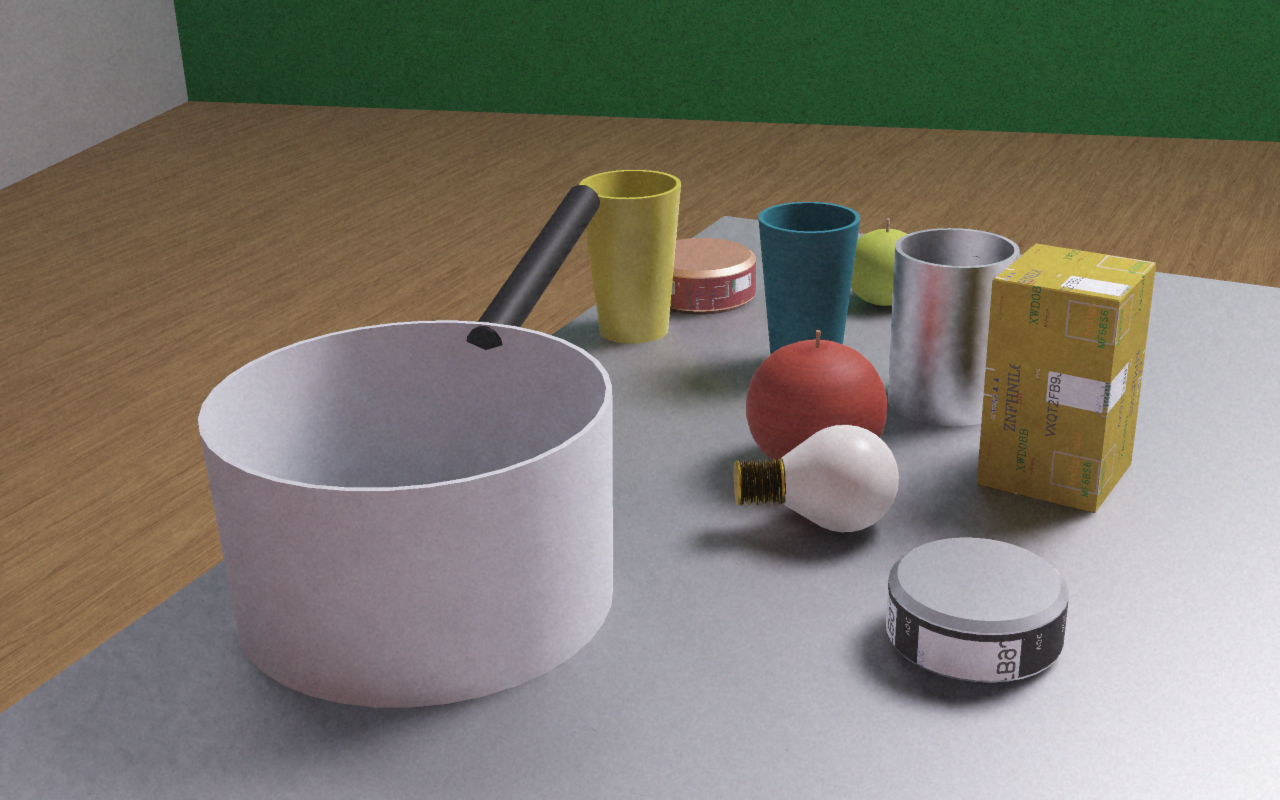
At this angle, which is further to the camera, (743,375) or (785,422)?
(743,375)

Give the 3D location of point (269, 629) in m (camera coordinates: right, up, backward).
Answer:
(-0.174, -0.108, -0.714)

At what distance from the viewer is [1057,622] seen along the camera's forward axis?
71.0cm

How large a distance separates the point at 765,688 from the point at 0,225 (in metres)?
3.390

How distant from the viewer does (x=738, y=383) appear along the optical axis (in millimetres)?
1035

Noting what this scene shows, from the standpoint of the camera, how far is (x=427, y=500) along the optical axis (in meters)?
0.661

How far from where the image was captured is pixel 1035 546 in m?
0.827

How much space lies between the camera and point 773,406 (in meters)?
0.875

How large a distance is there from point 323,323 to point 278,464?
88.70 inches

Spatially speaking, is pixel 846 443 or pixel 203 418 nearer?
pixel 203 418

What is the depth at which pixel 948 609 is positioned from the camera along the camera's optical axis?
708mm

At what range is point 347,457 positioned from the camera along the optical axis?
851mm

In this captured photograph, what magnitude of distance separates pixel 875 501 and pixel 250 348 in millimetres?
2271

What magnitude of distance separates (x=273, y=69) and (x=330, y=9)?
0.281 m

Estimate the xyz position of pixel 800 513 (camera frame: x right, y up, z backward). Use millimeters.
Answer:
(88, -62, -836)

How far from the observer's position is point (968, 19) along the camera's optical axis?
413.4 cm

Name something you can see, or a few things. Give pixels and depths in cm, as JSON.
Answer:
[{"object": "box", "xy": [1064, 374], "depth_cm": 83.8}]

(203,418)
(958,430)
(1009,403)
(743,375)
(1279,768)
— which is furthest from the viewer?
(743,375)
